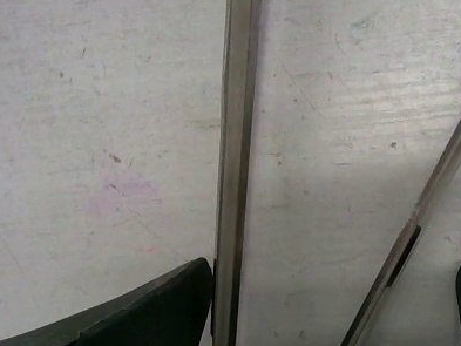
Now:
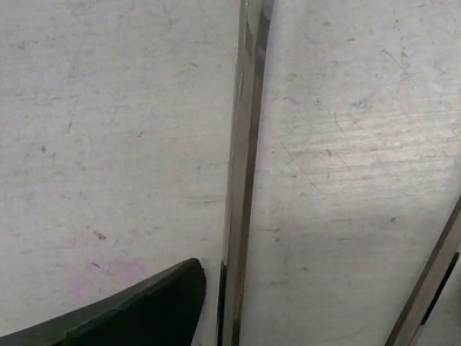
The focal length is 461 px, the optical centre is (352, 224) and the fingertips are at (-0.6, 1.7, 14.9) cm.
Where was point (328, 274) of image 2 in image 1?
[328, 198]
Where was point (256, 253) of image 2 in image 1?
[258, 178]
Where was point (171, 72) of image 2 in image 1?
out of view
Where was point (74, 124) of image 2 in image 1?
[88, 50]
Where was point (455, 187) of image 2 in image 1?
[458, 112]
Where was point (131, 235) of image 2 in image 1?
[143, 157]
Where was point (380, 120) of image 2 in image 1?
[382, 40]
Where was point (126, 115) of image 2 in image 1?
[134, 40]
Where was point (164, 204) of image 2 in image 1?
[172, 128]
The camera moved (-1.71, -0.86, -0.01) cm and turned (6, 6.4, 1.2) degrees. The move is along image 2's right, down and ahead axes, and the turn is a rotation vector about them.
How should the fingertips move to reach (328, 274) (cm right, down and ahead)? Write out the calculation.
Match in image 1: (328, 198)
Lens distortion: small
Without the rotation = (328, 198) rotated by (-6, -6.4, -1.2) degrees = (276, 247)
Shift in x = 276 - 328 = -52 px
Pixels from centre = 276 - 352 = -76 px
Depth = (focal length * move right - pixels from centre * move ahead) / shift = (461 * (-1.71) - (-76) * (-0.01)) / (-52) = (-788.31 - 0.76) / (-52) = -789.07 / (-52) = 15.2 cm
Right of the camera = (x - centre x) * depth / focal length = (328 - 352) * 15.2 / 461 = -0.8 cm
Down from the camera = (y - centre y) * depth / focal length = (274 - 224) * 15.2 / 461 = 1.6 cm
Offset = (right, down, depth) - fingertips = (-0.8, 1.6, 15.2) - (-0.6, 1.7, 14.9) = (-0.2, -0.1, 0.3) cm
Between the fingers? yes
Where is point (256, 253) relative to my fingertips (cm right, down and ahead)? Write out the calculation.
Match in image 1: (258, 178)
Lens distortion: small
Without the rotation = (258, 178) rotated by (-6, -6.4, -1.2) degrees = (203, 228)
Shift in x = 203 - 256 = -53 px
Pixels from centre = 203 - 352 = -149 px
Depth = (focal length * move right - pixels from centre * move ahead) / shift = (461 * (-1.71) - (-149) * (-0.01)) / (-53) = (-788.31 - 1.49) / (-53) = -789.8 / (-53) = 14.9 cm
Right of the camera = (x - centre x) * depth / focal length = (256 - 352) * 14.9 / 461 = -3.1 cm
Down from the camera = (y - centre y) * depth / focal length = (253 - 224) * 14.9 / 461 = 0.9 cm
Offset = (right, down, depth) - fingertips = (-3.1, 0.9, 14.9) - (-0.6, 1.7, 14.9) = (-2.5, -0.8, 0.0) cm
Between the fingers? maybe
